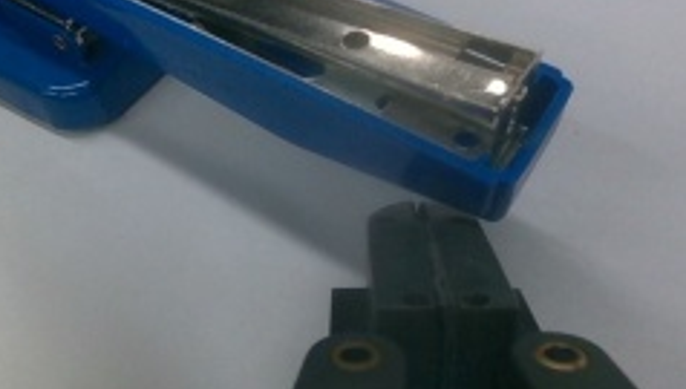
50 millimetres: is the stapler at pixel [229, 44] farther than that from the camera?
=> yes
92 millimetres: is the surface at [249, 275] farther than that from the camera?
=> yes
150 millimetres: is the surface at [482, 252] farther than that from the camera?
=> no
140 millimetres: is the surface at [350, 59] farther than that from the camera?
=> no
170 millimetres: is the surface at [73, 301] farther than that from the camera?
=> no
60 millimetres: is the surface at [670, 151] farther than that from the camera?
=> yes
